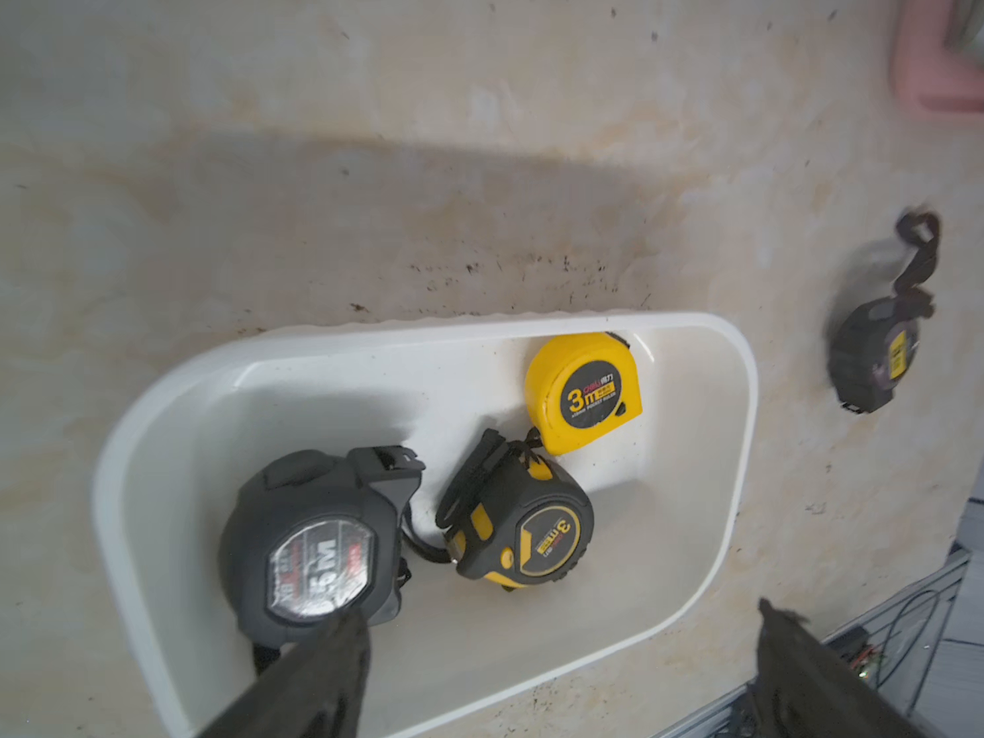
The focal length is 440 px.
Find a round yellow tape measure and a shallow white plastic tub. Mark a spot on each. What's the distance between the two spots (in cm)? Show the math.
Round yellow tape measure: pixel (584, 376), depth ≈ 21.2 cm
Shallow white plastic tub: pixel (412, 385), depth ≈ 20.8 cm
Gap across the image ≈ 8.1 cm
Depth gap = 21.2 - 20.8 = 0.4 cm
Straight-line distance = sqrt(gap across the image^2 + depth gap^2) = sqrt(8.1^2 + 0.4^2) = 8.1 cm
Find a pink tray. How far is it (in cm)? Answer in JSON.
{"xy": [941, 85], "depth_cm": 27.8}
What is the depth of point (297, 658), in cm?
7.5
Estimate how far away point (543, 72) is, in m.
0.191
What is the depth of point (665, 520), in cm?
26.7
